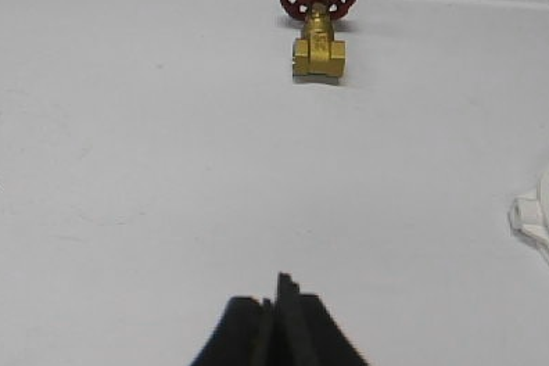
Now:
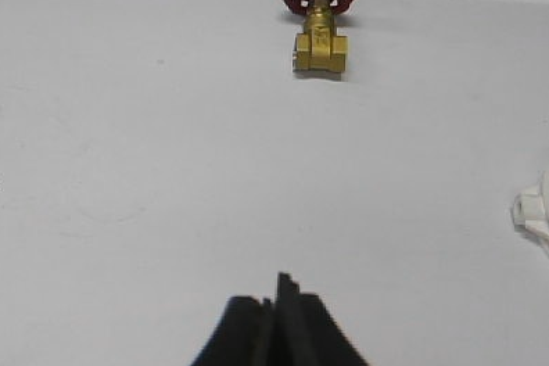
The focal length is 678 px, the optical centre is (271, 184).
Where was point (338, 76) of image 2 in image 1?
[337, 81]
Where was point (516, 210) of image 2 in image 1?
[513, 214]
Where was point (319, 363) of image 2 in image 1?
on the gripper
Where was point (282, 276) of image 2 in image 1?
[282, 277]
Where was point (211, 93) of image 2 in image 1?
[210, 97]
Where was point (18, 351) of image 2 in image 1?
[17, 354]
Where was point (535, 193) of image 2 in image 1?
[532, 197]
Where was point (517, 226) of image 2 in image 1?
[515, 230]
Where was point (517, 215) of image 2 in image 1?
[515, 219]
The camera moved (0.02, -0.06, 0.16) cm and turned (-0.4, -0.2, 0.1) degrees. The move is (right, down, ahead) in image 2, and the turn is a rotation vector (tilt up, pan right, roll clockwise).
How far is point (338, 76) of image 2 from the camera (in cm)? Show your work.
In image 1: (337, 81)
Lens distortion: small
With the camera's turn undone = (337, 81) rotated by (0.4, 0.2, -0.1) degrees = (339, 76)
Parallax in x = 339 - 338 = 1 px, too small to triangulate
Estimated depth ~ 46.4 cm
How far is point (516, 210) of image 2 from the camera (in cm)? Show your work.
In image 1: (513, 214)
Lens distortion: small
With the camera's turn undone = (513, 214) rotated by (0.4, 0.2, -0.1) degrees = (516, 209)
Parallax in y = 209 - 210 = -1 px, too small to triangulate
Estimated depth ~ 39.2 cm
